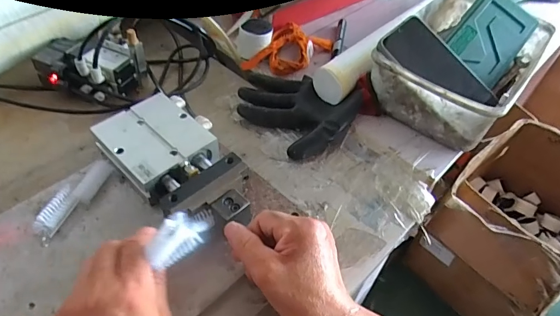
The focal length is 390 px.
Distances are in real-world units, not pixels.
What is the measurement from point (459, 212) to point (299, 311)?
763mm

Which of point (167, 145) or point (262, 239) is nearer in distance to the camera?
point (262, 239)

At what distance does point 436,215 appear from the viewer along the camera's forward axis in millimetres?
1003

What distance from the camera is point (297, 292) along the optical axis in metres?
0.30

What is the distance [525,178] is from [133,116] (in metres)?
1.23

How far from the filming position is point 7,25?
515 mm

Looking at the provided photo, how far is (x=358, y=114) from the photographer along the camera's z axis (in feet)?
1.72

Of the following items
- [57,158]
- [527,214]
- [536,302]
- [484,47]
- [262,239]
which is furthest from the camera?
[527,214]

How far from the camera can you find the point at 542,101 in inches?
61.01

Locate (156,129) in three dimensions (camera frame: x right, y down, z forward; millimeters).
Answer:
(-140, -33, 443)

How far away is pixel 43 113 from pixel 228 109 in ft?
0.80

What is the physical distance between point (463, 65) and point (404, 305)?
854 millimetres

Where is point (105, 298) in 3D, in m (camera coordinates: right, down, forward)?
(-0.122, 0.098, 0.272)

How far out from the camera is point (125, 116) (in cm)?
45.6

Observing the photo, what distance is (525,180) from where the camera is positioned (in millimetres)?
1235

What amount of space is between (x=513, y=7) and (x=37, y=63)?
659mm

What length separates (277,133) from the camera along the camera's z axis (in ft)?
1.71

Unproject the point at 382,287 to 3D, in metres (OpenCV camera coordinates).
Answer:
(0.309, 0.388, 1.168)

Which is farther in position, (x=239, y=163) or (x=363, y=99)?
(x=363, y=99)

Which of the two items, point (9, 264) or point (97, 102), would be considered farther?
point (97, 102)

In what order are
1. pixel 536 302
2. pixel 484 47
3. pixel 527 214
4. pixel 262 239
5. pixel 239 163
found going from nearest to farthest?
pixel 262 239 < pixel 239 163 < pixel 484 47 < pixel 536 302 < pixel 527 214

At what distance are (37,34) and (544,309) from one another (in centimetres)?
109.8

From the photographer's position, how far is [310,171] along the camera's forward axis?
1.572ft
